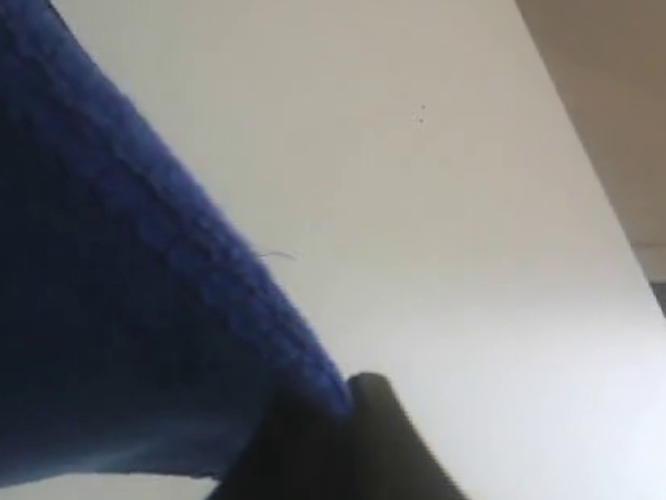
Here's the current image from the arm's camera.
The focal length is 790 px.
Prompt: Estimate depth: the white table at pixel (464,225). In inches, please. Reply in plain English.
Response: Measured from the camera, the white table at pixel (464,225) is 15.3in away.

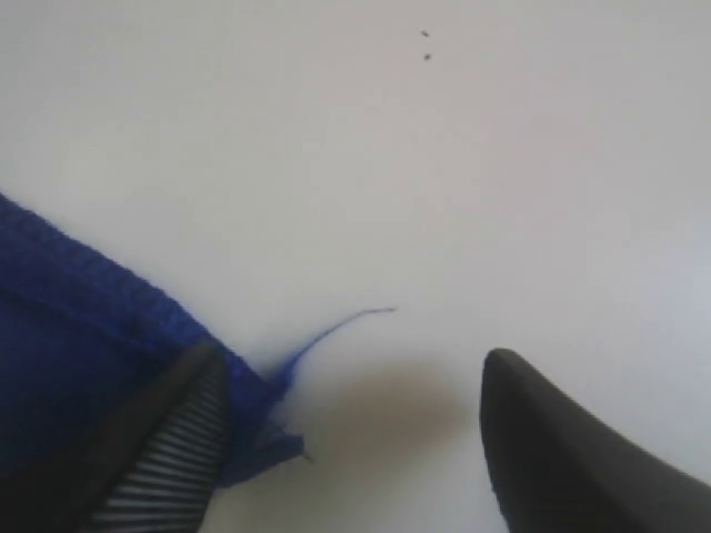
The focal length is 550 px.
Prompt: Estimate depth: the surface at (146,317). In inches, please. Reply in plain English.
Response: Measured from the camera, the surface at (146,317) is 5.1in away.

